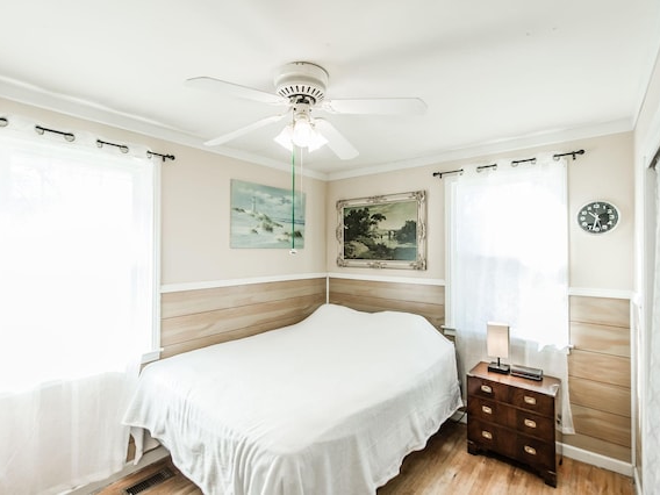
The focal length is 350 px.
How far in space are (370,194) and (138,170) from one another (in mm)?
2201

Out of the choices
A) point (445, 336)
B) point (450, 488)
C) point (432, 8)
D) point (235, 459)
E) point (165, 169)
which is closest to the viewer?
point (432, 8)

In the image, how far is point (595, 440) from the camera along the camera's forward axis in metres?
2.52

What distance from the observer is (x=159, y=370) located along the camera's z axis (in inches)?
92.0

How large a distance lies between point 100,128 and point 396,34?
2006 millimetres

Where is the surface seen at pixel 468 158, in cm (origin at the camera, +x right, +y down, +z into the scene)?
(123, -79, 309)

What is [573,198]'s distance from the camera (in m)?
2.58

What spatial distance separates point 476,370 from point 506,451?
1.86ft

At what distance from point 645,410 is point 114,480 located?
3.17m

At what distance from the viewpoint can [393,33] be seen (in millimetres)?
1438

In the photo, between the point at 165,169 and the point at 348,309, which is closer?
the point at 165,169

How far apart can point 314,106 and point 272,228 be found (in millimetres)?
1845

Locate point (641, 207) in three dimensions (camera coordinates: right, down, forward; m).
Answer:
(1.71, -0.22, 1.90)

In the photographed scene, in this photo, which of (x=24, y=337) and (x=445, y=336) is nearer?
(x=24, y=337)

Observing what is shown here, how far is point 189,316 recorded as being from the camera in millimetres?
2791

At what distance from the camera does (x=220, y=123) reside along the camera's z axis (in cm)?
253

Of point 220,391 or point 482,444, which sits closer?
point 220,391

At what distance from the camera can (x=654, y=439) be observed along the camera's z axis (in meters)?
1.54

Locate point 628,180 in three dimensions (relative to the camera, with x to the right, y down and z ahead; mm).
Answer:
(2062, -462, 2405)

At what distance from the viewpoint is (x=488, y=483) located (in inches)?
90.9

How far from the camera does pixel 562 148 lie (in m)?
2.65

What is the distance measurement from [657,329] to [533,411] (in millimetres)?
1145

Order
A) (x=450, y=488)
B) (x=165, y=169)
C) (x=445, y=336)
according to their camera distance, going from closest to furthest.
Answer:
(x=450, y=488) → (x=165, y=169) → (x=445, y=336)
